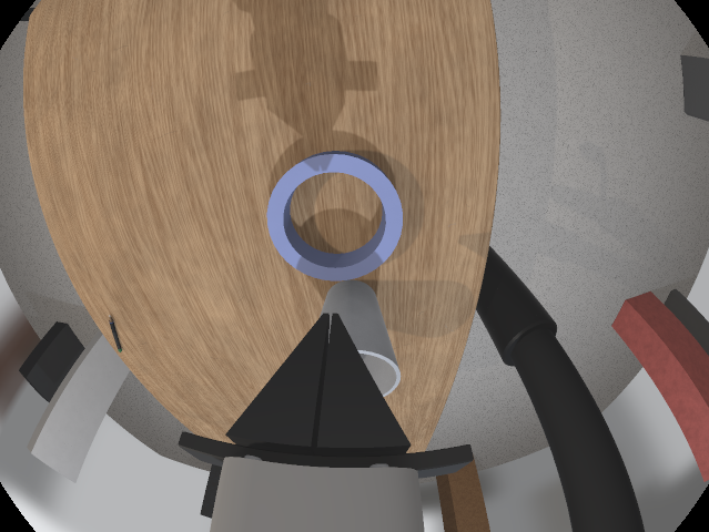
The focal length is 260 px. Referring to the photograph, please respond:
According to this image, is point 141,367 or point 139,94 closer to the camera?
point 139,94

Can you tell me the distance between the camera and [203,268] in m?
0.233

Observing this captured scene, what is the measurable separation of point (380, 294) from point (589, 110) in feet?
3.986

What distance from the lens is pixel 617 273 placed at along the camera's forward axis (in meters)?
1.028

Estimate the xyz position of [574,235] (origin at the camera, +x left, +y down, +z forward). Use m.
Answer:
(-1.038, -0.144, 0.907)

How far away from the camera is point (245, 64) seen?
5.57 inches

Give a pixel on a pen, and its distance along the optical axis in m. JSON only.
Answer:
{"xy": [115, 334], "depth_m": 0.290}

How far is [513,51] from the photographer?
1.797ft

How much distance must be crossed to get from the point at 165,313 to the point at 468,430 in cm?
257.3

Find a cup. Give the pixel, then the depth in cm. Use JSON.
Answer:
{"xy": [365, 329], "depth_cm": 17.6}

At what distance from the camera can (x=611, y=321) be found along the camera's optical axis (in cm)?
126.6

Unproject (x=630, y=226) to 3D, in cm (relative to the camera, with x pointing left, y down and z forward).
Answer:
(-159.5, -22.8, 86.4)

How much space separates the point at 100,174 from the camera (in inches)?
6.72

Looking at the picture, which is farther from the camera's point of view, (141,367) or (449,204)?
(141,367)

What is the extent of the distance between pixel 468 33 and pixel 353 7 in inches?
3.52

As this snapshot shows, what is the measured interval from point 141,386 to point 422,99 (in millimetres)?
2758

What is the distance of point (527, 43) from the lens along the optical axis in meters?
0.519

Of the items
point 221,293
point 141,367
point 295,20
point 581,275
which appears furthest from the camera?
point 581,275

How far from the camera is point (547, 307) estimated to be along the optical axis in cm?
113.0
